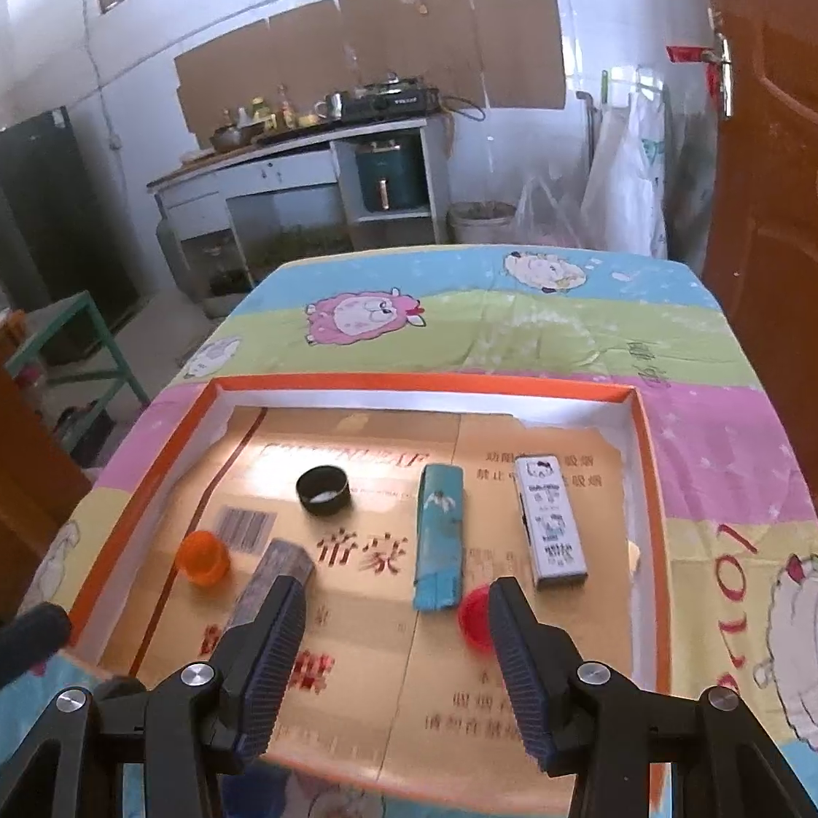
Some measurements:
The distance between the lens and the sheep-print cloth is 0.17 metres.
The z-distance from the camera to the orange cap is 0.23 metres.
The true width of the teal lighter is 0.02 metres.
